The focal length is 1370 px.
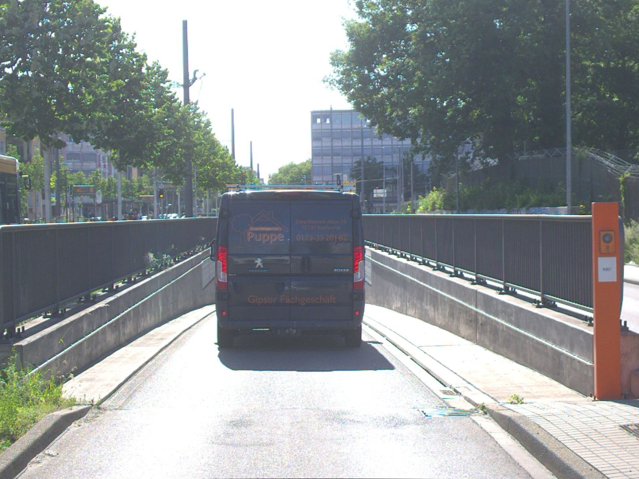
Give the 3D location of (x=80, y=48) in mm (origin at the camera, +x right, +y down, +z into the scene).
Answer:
(-4025, -3202, 23032)

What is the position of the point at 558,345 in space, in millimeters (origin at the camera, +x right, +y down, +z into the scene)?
(2411, 1057, 13790)

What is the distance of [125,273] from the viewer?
1991 cm

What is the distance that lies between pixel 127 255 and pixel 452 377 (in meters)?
7.23

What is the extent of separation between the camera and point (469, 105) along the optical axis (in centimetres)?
7444

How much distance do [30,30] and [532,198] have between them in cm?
3578

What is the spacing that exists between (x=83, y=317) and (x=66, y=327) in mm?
1211

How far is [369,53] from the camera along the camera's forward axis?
78825 millimetres

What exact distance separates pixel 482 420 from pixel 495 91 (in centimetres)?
6014

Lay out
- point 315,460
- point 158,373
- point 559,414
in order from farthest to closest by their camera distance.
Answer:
point 158,373 → point 559,414 → point 315,460

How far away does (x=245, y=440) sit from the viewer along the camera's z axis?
10040mm

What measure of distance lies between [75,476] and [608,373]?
15.3ft

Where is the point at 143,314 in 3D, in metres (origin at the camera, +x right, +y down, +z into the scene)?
(-2.61, 1.11, 20.37)

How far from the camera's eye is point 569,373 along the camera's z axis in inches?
522

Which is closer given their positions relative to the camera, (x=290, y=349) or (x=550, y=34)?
(x=290, y=349)

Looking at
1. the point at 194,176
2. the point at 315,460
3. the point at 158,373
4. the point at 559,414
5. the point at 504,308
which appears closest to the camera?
the point at 315,460

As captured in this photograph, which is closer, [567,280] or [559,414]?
[559,414]

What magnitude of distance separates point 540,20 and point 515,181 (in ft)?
28.2

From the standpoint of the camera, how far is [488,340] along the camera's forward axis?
1862 cm

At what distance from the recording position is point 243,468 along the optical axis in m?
8.96

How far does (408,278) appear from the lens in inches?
1215

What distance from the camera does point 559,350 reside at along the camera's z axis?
44.4 feet
